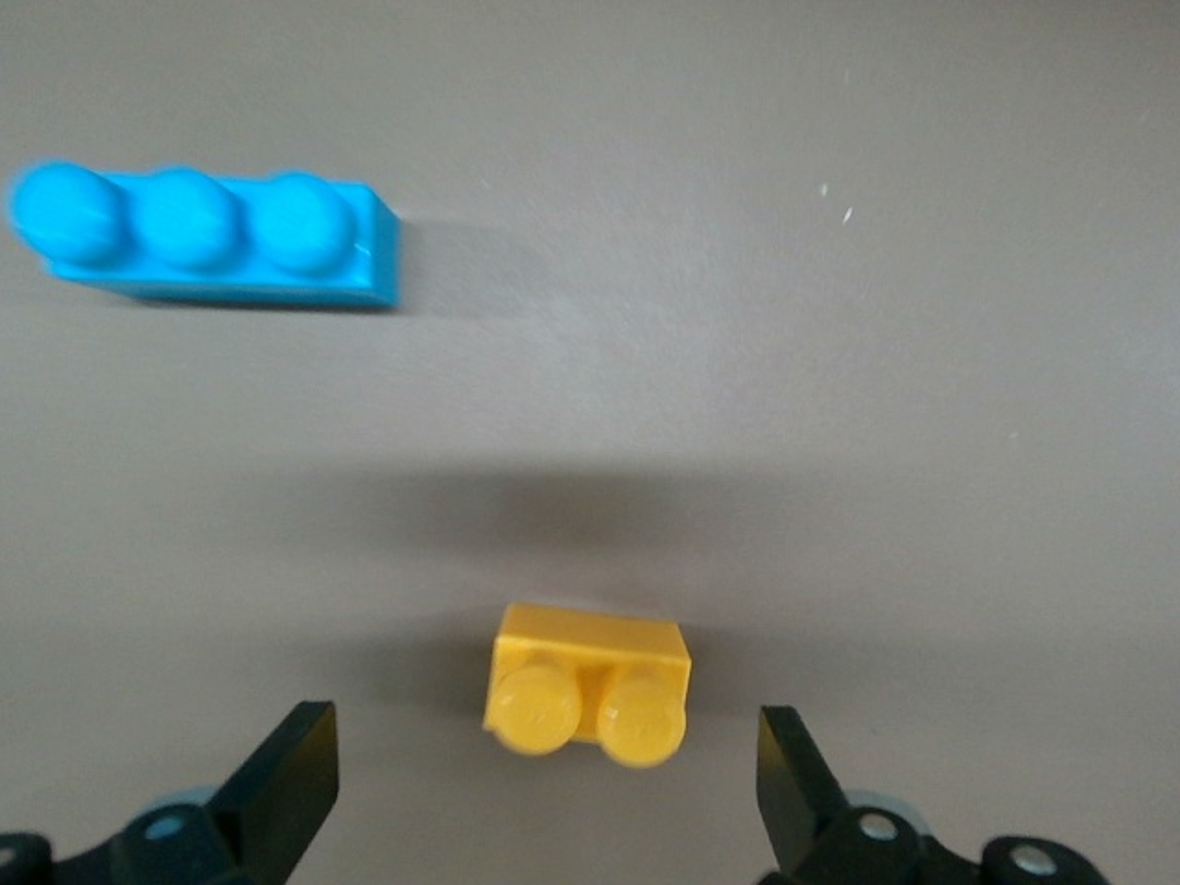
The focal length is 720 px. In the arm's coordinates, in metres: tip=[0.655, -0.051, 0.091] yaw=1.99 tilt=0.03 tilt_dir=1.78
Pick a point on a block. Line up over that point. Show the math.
Block: pixel (587, 677)
Where the gripper would land: (559, 591)
Gap right in the image ≈ 0.009 m
Gap up in the image ≈ -0.018 m
Image right, in the arm's axes = (cos(yaw), sin(yaw)) = (cos(1.99), sin(1.99)) = (-0.407, 0.913)
Image up, in the arm's axes = (-sin(yaw), cos(yaw)) = (-0.913, -0.407)
Move = gap right * image right + gap up * image up = 0.009 * (-0.407, 0.913) + (-0.018) * (-0.913, -0.407) = (0.013, 0.016) m
New position = tip + move = (0.655, -0.051) + (0.013, 0.016) = (0.668, -0.035) m
Length of the move = sqrt(0.013^2 + 0.016^2) = 0.021 m
Already lined up (within 0.02 m)? 0.021 >= 0.02, so no
